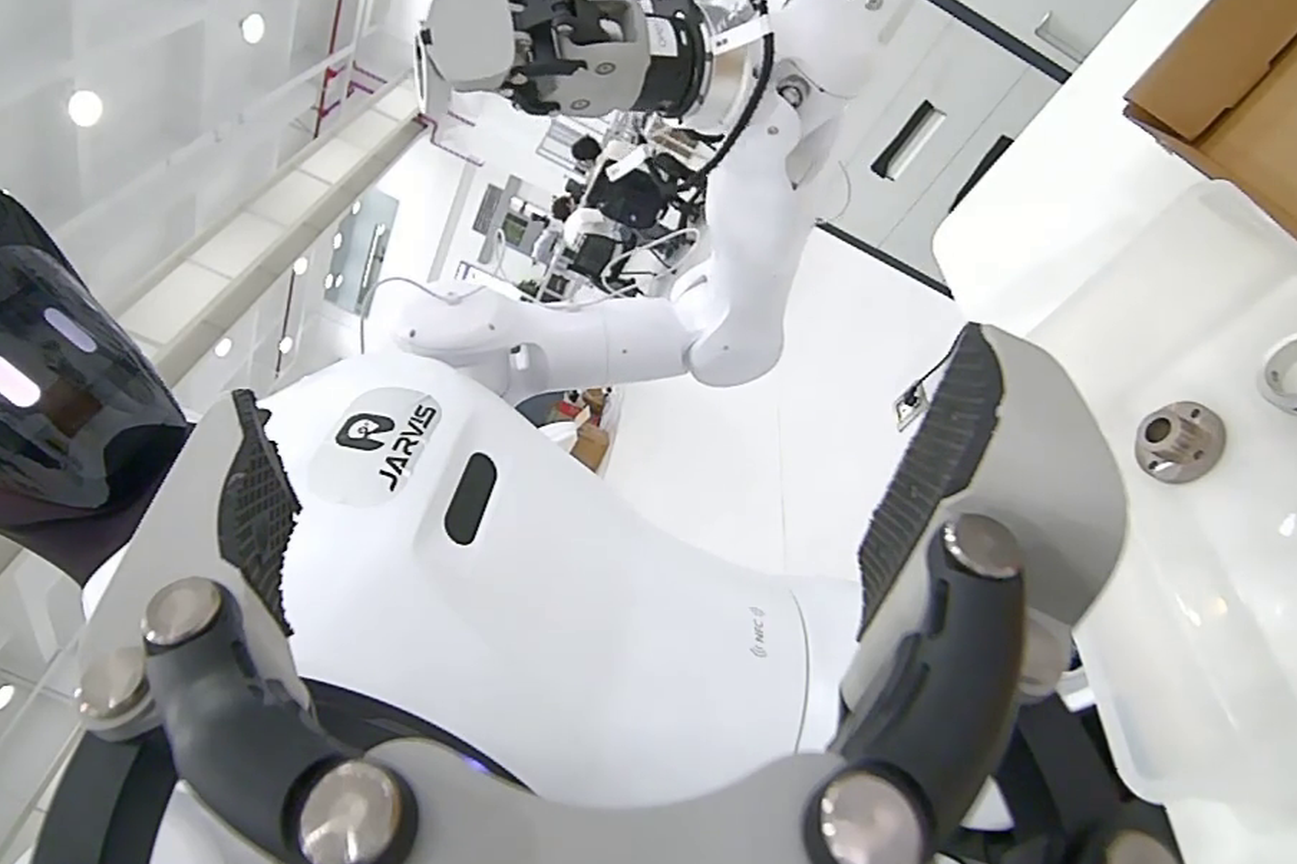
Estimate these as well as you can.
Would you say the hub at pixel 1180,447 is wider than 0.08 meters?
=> Nope.
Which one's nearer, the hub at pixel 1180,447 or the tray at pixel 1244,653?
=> The tray is the nearer one.
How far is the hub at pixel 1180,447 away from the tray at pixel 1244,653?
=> Roughly 127 millimeters in a straight line.
